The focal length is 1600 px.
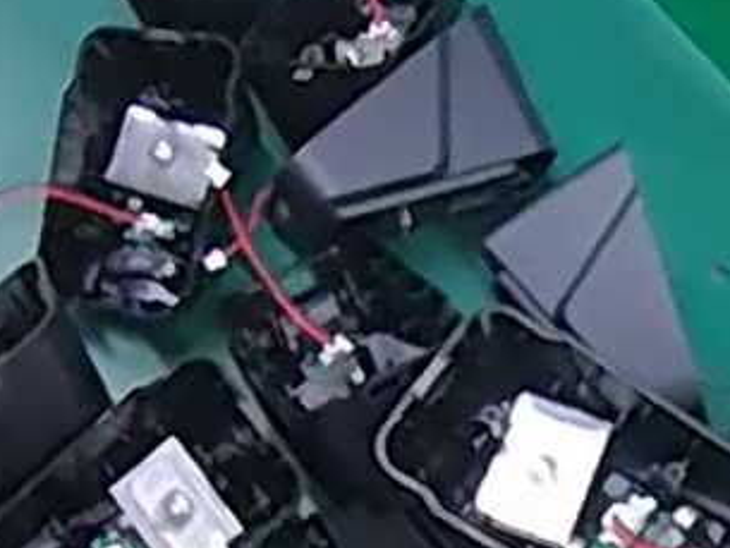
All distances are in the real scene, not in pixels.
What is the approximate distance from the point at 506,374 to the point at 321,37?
12.3 cm

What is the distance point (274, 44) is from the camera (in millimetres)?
411

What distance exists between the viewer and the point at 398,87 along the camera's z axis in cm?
38.2

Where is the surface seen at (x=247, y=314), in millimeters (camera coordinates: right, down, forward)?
(-29, 10, 394)

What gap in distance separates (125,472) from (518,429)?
9.0 centimetres

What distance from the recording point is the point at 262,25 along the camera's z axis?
411mm

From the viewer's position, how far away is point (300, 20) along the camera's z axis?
1.374ft

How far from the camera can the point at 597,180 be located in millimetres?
370

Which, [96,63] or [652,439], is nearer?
[652,439]

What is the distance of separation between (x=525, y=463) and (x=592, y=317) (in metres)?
0.043

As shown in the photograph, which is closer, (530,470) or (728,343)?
(530,470)

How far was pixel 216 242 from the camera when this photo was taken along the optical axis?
0.381m

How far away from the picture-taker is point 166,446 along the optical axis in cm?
35.8

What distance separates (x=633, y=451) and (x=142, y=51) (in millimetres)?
157

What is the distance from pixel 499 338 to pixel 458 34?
0.087m

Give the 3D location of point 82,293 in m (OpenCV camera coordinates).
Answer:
(-0.071, 0.005, 0.397)

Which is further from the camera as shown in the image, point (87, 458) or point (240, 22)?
point (240, 22)

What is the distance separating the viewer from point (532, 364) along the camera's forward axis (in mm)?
339

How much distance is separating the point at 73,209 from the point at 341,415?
0.102 metres

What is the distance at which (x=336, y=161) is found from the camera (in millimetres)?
376

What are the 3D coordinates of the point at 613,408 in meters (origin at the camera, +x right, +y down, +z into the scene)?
(0.051, 0.028, 0.335)
